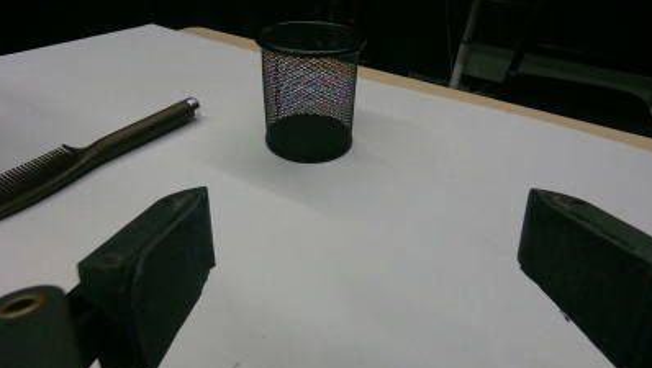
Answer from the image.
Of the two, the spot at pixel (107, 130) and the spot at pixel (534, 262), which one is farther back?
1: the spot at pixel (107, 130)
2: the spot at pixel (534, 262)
1
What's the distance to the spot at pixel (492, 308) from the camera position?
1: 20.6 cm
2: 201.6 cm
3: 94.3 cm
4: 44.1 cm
1
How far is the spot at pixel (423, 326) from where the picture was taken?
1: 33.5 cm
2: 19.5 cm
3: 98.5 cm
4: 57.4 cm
2
